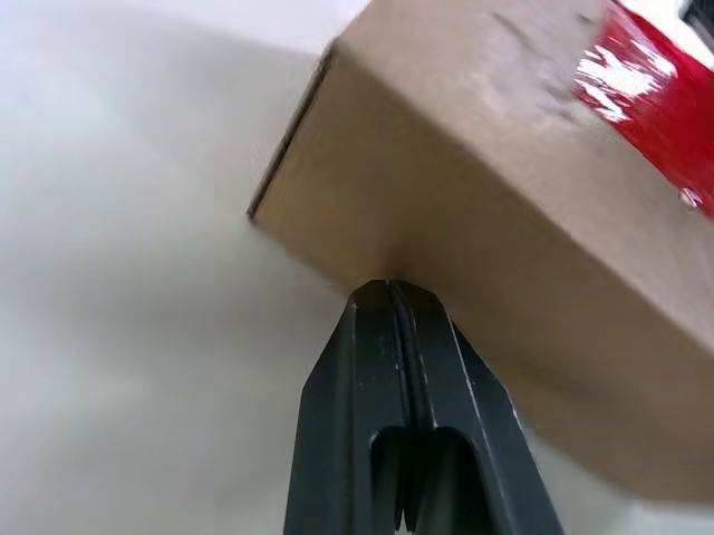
Between the spot at pixel (x=537, y=45) and the spot at pixel (x=438, y=97), the greater distance from the camera belongs to the spot at pixel (x=537, y=45).
The range from the camera to the box near (x=480, y=213) is 2.7 inches.
In this image, the depth of the spot at pixel (x=565, y=30) is roughly 3.7 inches.
The range from the camera to the spot at pixel (x=642, y=317) is 2.8 inches.
